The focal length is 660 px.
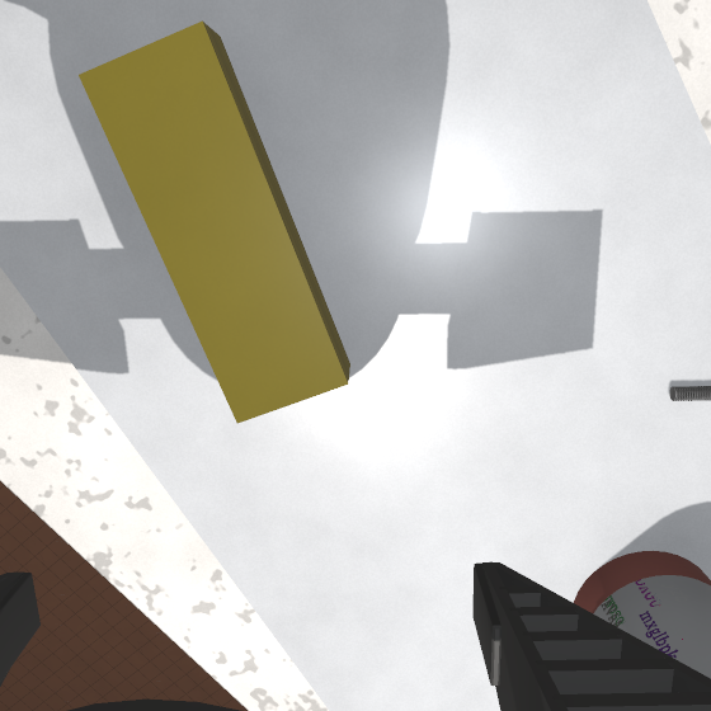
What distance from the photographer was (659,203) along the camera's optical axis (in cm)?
20.7

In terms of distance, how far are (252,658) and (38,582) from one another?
1.223m

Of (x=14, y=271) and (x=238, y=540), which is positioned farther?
(x=238, y=540)

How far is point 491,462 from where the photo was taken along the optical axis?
0.764 feet

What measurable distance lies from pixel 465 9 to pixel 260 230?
88mm

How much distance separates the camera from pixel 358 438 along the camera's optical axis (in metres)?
0.231

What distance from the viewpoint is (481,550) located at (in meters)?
0.242

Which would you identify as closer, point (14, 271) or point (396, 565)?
point (14, 271)

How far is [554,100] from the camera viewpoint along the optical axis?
7.87 inches

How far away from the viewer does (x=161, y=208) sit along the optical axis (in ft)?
0.622

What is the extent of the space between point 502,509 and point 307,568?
7.4 centimetres

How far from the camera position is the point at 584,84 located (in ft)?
0.651

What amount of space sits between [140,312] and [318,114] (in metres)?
0.086

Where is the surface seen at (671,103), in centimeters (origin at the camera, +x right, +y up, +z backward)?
(9.5, 7.6, -19.9)

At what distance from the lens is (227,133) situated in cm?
18.4

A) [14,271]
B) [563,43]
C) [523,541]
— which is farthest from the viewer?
[523,541]

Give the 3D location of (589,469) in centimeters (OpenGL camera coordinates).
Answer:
(8.2, -4.0, -23.3)
